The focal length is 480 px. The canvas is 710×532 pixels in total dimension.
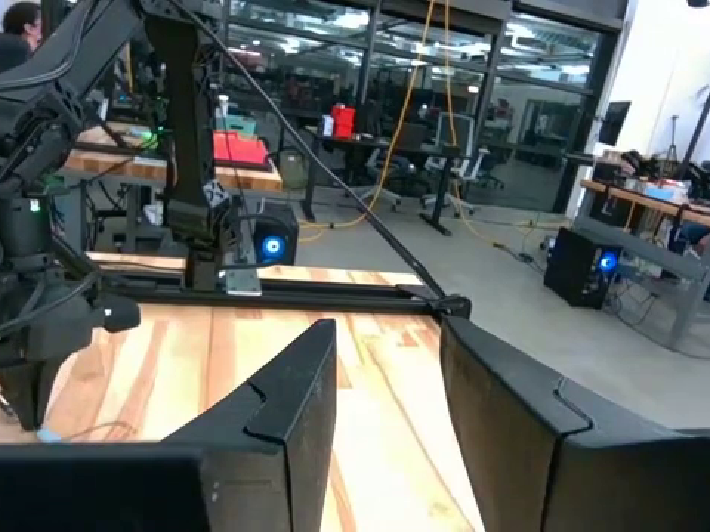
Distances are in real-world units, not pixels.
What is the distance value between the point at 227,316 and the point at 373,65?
4.558 metres

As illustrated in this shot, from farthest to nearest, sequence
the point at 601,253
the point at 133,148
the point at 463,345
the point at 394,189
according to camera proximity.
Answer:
the point at 394,189
the point at 601,253
the point at 133,148
the point at 463,345

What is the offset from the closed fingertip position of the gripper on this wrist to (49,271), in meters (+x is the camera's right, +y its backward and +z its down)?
(-0.260, -0.282, -0.014)

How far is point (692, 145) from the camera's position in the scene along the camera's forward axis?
3793 millimetres

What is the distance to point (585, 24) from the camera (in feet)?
16.345

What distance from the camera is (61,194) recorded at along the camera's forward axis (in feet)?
5.155

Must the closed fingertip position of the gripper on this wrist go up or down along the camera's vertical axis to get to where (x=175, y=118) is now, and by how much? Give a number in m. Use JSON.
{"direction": "up", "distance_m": 0.195}

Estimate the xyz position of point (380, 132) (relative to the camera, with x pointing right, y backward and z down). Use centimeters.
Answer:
(23.6, -441.0, -122.4)

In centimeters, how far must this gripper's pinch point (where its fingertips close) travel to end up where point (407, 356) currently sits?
56.0

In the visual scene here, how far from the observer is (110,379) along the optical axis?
0.507 meters

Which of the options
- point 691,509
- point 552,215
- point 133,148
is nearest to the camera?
point 691,509

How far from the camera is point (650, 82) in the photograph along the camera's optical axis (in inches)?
178.76

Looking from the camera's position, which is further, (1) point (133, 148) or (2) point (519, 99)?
(2) point (519, 99)

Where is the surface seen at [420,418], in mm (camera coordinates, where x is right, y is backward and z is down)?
(72, -531, 168)

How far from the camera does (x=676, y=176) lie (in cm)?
350.4

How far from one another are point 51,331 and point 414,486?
0.331 meters

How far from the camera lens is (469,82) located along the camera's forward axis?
4.926 m

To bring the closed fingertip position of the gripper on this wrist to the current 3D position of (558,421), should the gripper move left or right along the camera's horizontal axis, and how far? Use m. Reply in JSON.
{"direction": "right", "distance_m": 0.017}

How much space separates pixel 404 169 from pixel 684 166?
2370 mm

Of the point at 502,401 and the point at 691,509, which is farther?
the point at 502,401

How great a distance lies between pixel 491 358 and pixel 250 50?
499.0 centimetres

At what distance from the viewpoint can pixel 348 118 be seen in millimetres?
4132

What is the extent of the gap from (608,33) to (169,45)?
19.015 feet

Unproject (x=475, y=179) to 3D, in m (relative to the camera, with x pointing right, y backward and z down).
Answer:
(1.297, -5.189, -0.931)

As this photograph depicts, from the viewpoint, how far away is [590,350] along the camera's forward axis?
276.3 centimetres

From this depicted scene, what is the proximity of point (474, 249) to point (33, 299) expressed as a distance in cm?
423.7

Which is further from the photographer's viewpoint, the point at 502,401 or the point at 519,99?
the point at 519,99
